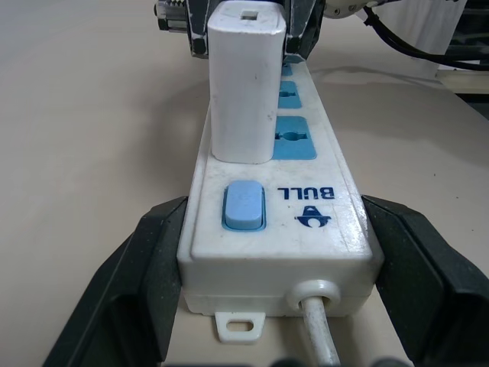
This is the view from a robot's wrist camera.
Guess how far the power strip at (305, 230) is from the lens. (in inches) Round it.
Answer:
3 inches or so.
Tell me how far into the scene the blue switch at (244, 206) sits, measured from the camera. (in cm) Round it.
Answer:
Roughly 9 centimetres from the viewpoint.
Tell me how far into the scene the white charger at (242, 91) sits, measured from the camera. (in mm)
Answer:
92 millimetres or so.
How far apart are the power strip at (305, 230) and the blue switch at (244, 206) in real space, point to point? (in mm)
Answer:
Somewhere around 19 millimetres.
